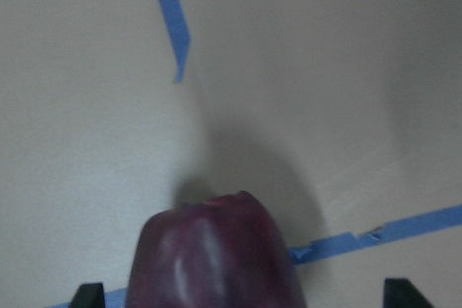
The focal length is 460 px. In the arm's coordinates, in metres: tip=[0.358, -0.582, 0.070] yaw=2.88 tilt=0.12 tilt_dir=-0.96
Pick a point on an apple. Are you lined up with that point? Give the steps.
Apple: at (215, 282)
Where the gripper would land: (241, 278)
Error right in the image ≈ -0.010 m
Error up in the image ≈ -0.002 m
Image right, in the arm's axes = (cos(yaw), sin(yaw)) = (cos(2.88), sin(2.88)) = (-0.966, 0.259)
Image up, in the arm's axes = (-sin(yaw), cos(yaw)) = (-0.259, -0.966)
Move = error right × image right + error up × image up = -0.010 × (-0.966, 0.259) + (-0.002) × (-0.259, -0.966) = (0.010, -0.001) m
Goal = tip + move = (0.358, -0.582) + (0.010, -0.001) = (0.368, -0.583) m
Length of the move = √(0.010² + (-0.001)²) = 0.010 m
Lined up (within 0.02 m)? 0.010 < 0.02, so yes
